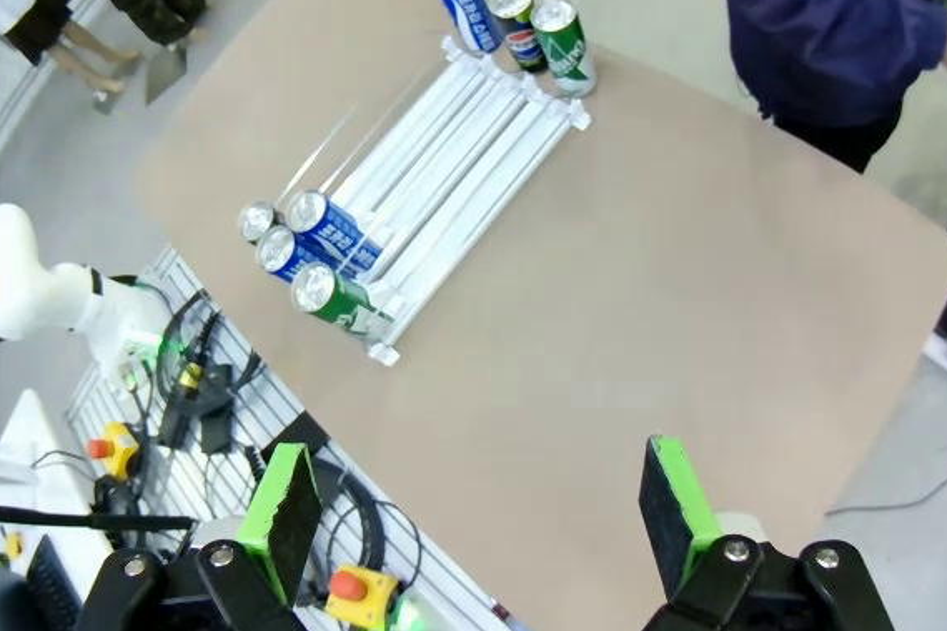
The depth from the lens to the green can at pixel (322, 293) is 58 cm.
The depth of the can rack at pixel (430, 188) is 75 cm.
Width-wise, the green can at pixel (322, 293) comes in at 5 cm.
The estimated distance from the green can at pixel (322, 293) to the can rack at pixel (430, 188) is 23 cm.
